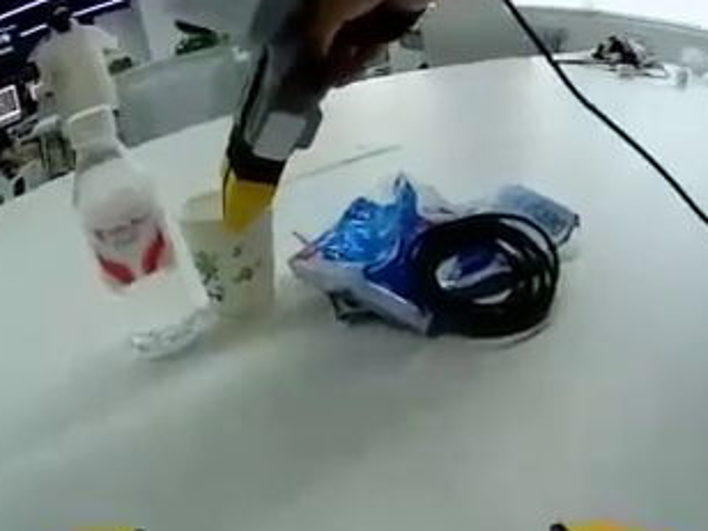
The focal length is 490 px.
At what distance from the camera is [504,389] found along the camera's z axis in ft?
0.849

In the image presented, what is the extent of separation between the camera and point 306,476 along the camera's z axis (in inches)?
8.84

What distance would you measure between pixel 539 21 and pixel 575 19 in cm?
25.8

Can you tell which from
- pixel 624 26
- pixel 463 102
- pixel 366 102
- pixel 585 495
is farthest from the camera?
pixel 624 26

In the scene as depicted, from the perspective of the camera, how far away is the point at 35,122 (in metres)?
2.668

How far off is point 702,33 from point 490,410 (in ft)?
8.066

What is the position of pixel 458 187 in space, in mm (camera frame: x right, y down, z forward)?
(114, -87, 522)

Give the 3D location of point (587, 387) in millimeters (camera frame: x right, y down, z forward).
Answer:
(134, 67, 249)

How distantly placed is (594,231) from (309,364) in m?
0.286

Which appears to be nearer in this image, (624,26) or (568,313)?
(568,313)

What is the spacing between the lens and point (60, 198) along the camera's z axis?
0.792 metres

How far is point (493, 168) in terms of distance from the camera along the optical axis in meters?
0.563

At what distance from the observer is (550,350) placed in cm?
28.0

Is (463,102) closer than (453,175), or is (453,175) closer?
(453,175)

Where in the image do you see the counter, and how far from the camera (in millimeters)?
(357, 463), 228 millimeters

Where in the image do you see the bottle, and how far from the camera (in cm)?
(127, 226), 27.9 cm

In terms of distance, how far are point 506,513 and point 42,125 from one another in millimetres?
3322

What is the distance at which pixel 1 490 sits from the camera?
224mm

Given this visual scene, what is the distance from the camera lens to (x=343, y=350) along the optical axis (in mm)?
308
